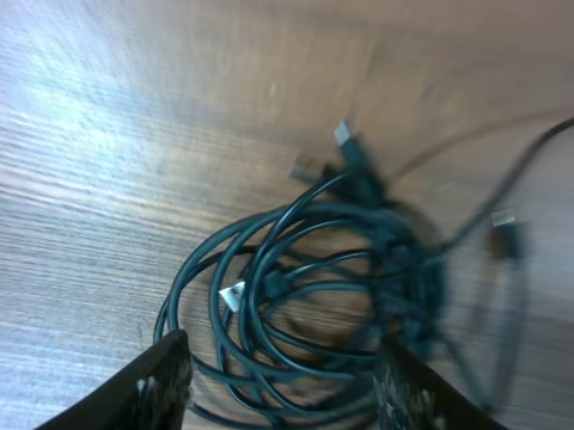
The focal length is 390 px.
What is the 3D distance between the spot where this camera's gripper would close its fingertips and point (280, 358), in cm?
7.5

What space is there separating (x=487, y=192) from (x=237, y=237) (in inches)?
4.45

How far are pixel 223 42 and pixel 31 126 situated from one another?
3.51 inches

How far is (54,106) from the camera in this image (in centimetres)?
16.4

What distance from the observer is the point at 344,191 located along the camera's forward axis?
0.17m

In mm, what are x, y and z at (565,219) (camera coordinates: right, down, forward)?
(127, 2, 175)

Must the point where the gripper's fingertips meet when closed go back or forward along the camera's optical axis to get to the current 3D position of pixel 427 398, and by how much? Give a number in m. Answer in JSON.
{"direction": "back", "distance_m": 0.031}

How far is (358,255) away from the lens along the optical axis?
17.0cm

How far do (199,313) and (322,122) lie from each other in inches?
3.94

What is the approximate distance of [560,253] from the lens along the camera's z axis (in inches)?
6.95

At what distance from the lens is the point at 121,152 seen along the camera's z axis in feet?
0.55

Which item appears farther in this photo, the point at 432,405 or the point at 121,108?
the point at 121,108

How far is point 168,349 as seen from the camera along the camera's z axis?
0.265 ft

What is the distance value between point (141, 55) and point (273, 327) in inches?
5.12

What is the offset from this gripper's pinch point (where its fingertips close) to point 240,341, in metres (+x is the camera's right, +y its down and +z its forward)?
(-0.019, 0.020, 0.072)

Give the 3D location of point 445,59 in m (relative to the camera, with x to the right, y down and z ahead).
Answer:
(0.069, -0.068, 0.169)

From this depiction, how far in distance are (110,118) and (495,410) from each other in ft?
0.72

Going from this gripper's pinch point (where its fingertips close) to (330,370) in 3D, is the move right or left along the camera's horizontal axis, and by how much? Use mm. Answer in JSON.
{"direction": "right", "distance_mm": 20}

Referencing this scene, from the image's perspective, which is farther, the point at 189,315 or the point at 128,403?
the point at 189,315

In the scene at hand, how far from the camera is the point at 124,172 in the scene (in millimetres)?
167

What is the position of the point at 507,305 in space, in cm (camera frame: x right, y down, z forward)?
(10.2, 4.2, 17.7)

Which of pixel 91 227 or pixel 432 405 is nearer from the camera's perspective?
pixel 432 405

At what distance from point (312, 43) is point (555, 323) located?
16.9 centimetres

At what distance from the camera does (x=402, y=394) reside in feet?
0.24

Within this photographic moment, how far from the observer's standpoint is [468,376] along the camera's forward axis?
17.9cm
